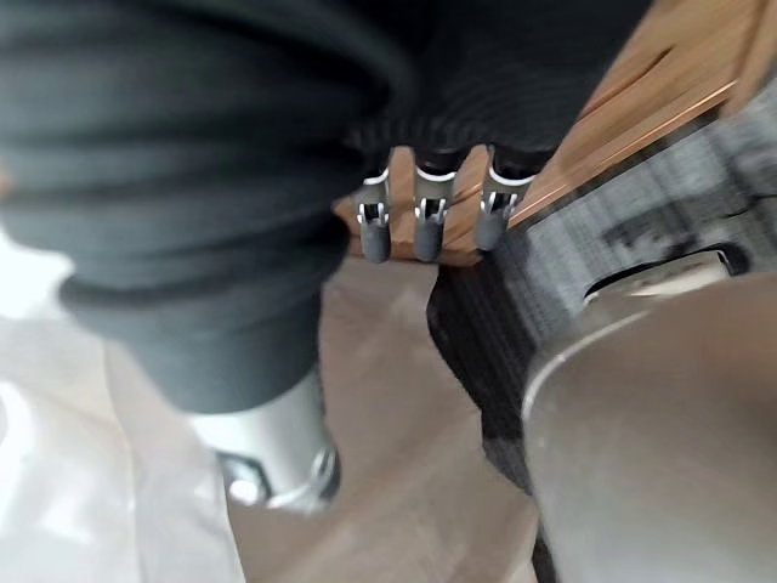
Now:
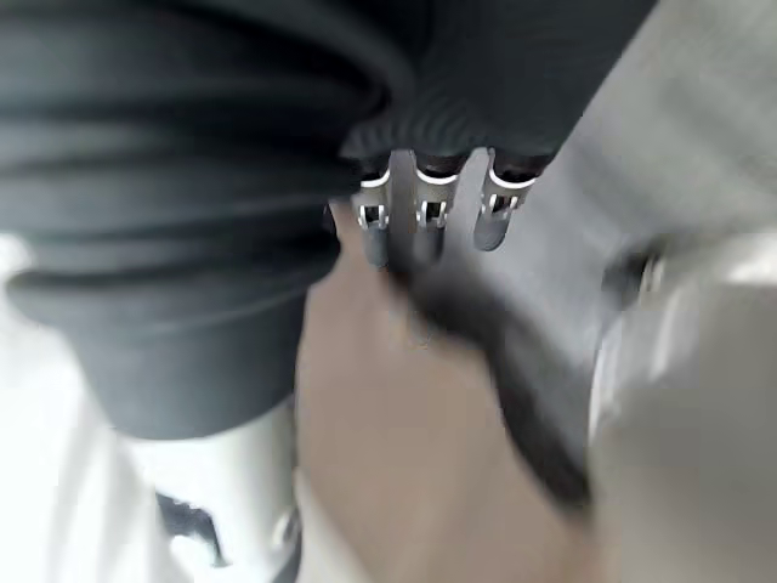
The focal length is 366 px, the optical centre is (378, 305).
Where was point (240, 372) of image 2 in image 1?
on the gripper
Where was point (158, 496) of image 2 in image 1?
on the gripper
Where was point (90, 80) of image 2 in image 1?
on the gripper
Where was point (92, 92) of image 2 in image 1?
on the gripper
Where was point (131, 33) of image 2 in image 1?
on the gripper
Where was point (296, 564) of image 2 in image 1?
on the gripper
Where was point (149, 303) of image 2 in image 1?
moved
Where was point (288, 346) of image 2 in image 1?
on the gripper
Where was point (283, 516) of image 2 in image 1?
on the gripper
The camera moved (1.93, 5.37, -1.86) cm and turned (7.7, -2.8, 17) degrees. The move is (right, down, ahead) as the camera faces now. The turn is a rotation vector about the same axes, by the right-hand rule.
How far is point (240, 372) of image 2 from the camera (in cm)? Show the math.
Match in image 1: it moves with the camera, so can't triangulate
Estimated depth: about 6.4 cm
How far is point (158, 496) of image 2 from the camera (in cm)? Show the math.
Match in image 1: it moves with the camera, so can't triangulate
Estimated depth: about 7.4 cm
